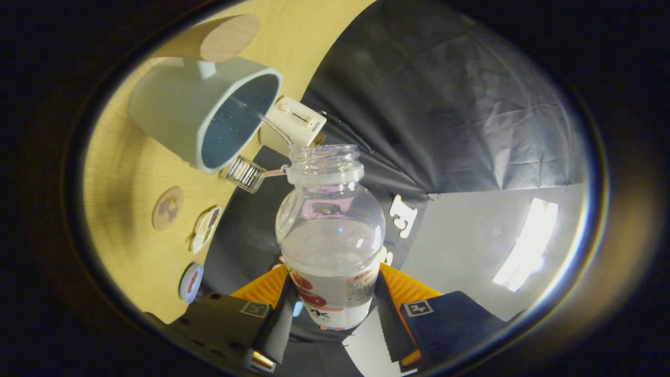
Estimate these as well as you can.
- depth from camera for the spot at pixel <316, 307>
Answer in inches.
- About 4 in from the camera.
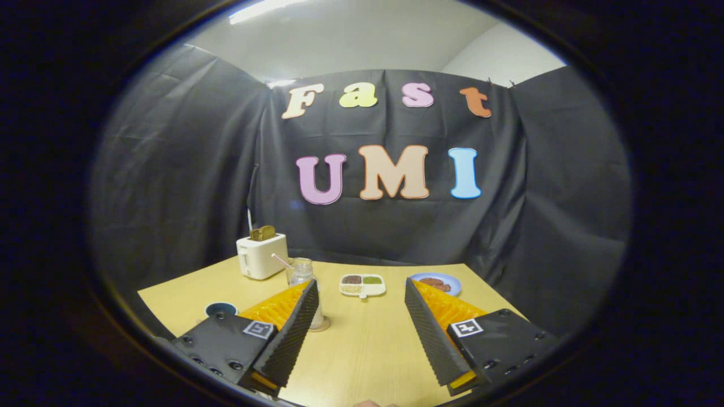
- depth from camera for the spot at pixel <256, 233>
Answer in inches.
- About 25 in from the camera.
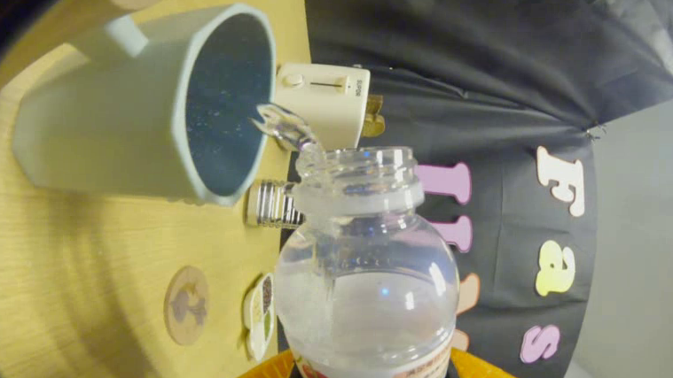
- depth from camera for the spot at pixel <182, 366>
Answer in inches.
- About 7 in from the camera.
